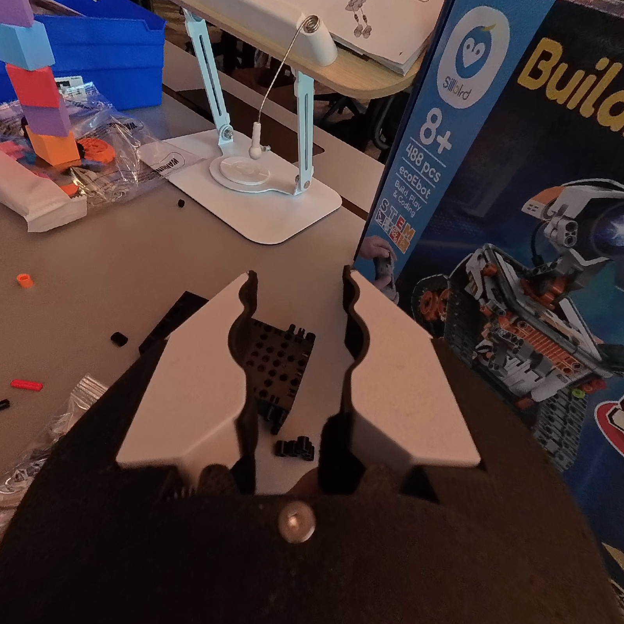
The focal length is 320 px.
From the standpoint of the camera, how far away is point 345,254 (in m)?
0.352

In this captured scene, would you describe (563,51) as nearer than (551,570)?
No

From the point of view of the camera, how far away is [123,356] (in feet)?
0.707

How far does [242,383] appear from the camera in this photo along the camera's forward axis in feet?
0.257

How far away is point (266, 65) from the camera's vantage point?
7.428ft

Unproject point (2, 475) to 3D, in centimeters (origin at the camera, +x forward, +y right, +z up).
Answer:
(15.9, -16.0, -8.4)

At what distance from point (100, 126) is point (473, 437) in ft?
1.382

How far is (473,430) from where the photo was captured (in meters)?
0.070

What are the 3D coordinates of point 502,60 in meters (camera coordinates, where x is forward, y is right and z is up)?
(0.163, 0.098, 0.130)

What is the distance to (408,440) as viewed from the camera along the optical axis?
0.221 ft

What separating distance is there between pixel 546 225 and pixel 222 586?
197 mm

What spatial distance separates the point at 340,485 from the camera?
0.197 metres

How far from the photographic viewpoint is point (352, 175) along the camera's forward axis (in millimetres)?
478

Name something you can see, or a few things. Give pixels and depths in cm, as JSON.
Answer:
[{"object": "grey table", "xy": [95, 261], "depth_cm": 25.8}, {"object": "kit box", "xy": [534, 212], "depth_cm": 16.8}, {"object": "black perforated block", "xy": [280, 363], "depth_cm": 21.8}]

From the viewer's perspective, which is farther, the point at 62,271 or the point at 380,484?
the point at 62,271

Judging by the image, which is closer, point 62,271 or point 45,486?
point 45,486

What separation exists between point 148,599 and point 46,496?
0.029m

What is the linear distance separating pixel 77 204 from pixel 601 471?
0.402 meters
